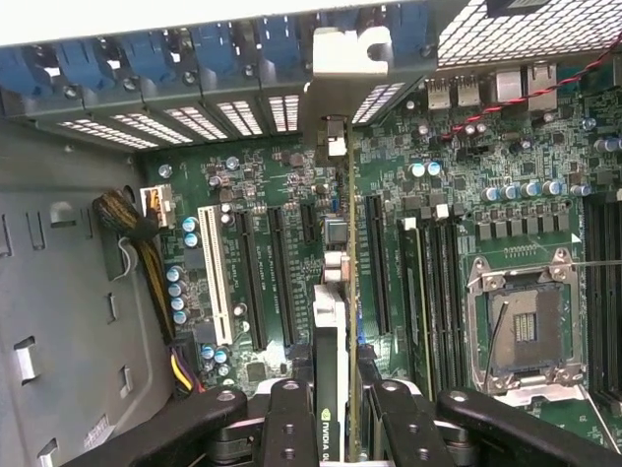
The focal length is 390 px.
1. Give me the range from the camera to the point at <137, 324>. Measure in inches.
The camera sees the point at <137, 324> at a depth of 8.5 in.
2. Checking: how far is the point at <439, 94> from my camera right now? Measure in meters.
In camera coordinates, the point at <439, 94> has a depth of 0.228 m.
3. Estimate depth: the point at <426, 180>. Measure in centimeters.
The camera is separated from the point at <426, 180> by 24.9 cm.
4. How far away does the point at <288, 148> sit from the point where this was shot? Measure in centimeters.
Looking through the camera, the point at <288, 148> is about 24.4 cm away.
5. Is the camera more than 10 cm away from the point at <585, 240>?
Yes.
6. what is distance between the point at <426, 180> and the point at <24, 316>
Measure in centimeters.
The straight-line distance between the point at <426, 180> and the point at <24, 316> is 21.8 cm.
